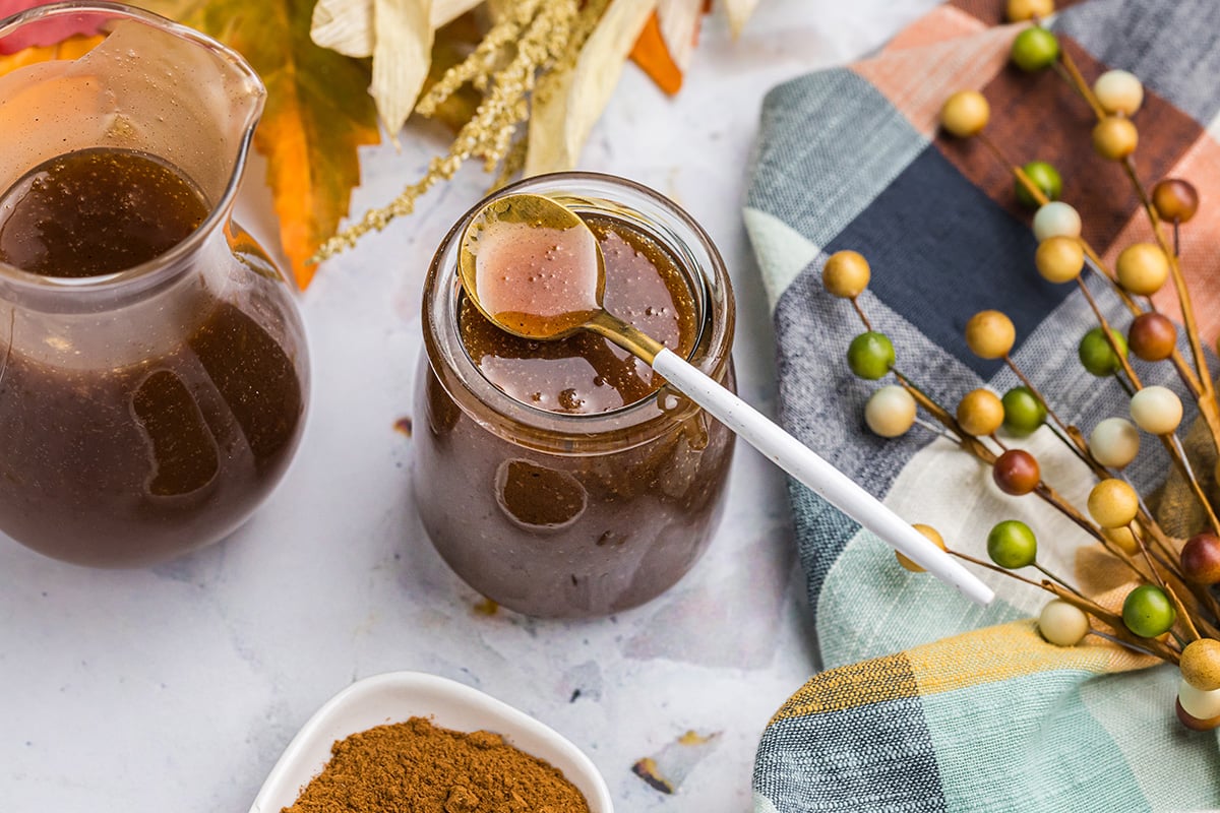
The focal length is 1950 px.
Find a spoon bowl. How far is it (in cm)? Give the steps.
Pixel: (532, 267)
Endpoints: (476, 213), (588, 321)
Size in the image = √((588 - 476)² + (321 - 213)²) = 156 px
Physical size ≈ 3.5 cm
Distance from the camera = focal length · physical size / size in the image = 1950 · 3.5 / 156 = 43.8 cm
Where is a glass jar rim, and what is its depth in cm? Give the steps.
Pixel: (599, 423)
Endpoints: (450, 396), (714, 245)
Size in the image = √((714 - 450)² + (396 - 245)²) = 304 px
Physical size ≈ 6.8 cm
Distance from the camera = focal length · physical size / size in the image = 1950 · 6.8 / 304 = 43.6 cm
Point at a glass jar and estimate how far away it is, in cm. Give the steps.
Pixel: (573, 465)
Endpoints: (533, 612), (628, 181)
Size in the image = √((628 - 533)² + (612 - 181)²) = 441 px
Physical size ≈ 10.2 cm
Distance from the camera = focal length · physical size / size in the image = 1950 · 10.2 / 441 = 45.1 cm
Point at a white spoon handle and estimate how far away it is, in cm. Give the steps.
Pixel: (816, 473)
Endpoints: (658, 356), (989, 603)
Size in the image = √((989 - 658)² + (603 - 356)²) = 413 px
Physical size ≈ 8.7 cm
Distance from the camera = focal length · physical size / size in the image = 1950 · 8.7 / 413 = 41.1 cm
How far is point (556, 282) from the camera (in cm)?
43.9
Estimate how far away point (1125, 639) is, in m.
0.476
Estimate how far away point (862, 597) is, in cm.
49.0
